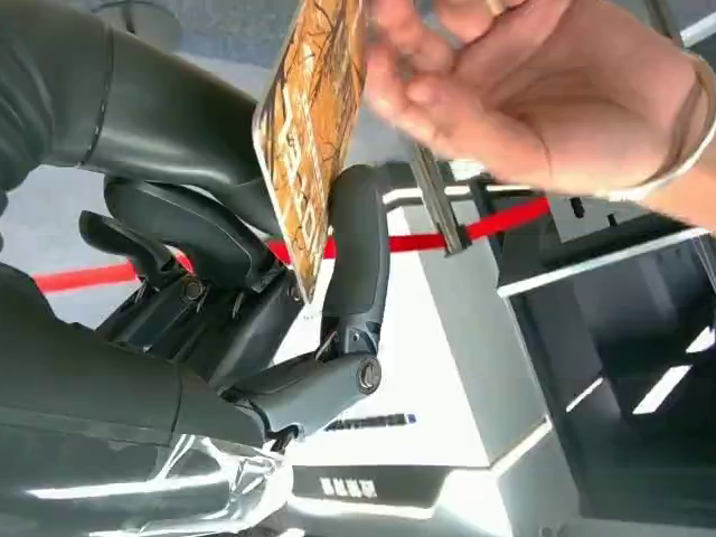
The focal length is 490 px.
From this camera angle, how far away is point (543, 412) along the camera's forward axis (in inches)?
149.27

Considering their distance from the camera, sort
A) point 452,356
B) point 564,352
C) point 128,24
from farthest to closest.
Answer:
1. point 564,352
2. point 452,356
3. point 128,24

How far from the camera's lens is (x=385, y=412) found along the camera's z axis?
3670mm

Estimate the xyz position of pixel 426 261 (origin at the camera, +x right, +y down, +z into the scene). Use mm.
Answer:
(468, -49, 3362)

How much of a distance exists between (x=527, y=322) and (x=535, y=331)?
0.407ft

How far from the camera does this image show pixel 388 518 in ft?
12.507

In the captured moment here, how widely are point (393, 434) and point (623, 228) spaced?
9.851 ft

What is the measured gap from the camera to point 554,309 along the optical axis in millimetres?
4413

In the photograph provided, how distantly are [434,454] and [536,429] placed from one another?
83.4 centimetres

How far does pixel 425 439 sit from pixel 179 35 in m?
2.958

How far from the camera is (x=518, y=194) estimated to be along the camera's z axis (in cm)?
454.2

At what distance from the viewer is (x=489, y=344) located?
3574 millimetres

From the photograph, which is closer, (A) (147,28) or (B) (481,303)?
(A) (147,28)

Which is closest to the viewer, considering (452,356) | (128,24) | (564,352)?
(128,24)

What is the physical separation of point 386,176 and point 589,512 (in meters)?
3.031

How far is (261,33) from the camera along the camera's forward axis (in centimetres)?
157.4

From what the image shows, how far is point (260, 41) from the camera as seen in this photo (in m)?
1.613

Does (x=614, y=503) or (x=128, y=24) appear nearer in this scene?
(x=128, y=24)

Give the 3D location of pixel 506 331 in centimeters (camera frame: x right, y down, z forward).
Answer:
(113.7, 48.9, 378.7)

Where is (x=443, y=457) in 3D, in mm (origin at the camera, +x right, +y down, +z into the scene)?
(590, 1312, 3377)

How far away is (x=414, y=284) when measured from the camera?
10.956ft

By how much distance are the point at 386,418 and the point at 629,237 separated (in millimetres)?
2966
